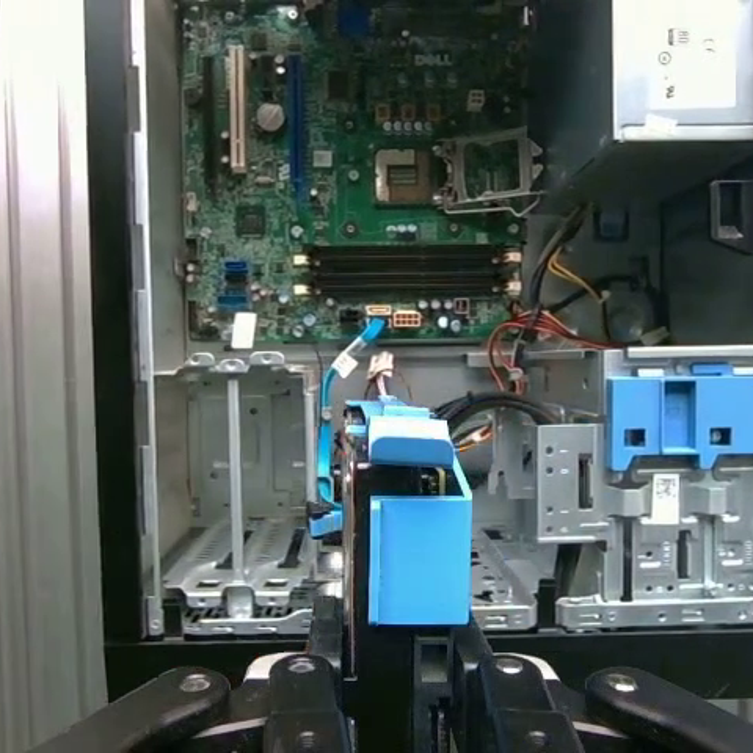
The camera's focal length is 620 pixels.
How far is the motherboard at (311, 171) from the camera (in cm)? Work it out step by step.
Real size ~ 24.6 cm
Opposite edges: (186, 169), (535, 176)
Apparent size = sqrt((535 - 186)**2 + (176 - 169)**2) = 349 px
Distance from the camera = focal length * real size / apparent size = 620 * 24.6 / 349 = 43.7 cm
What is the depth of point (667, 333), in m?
0.445
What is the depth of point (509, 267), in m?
0.438
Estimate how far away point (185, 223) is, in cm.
44.6
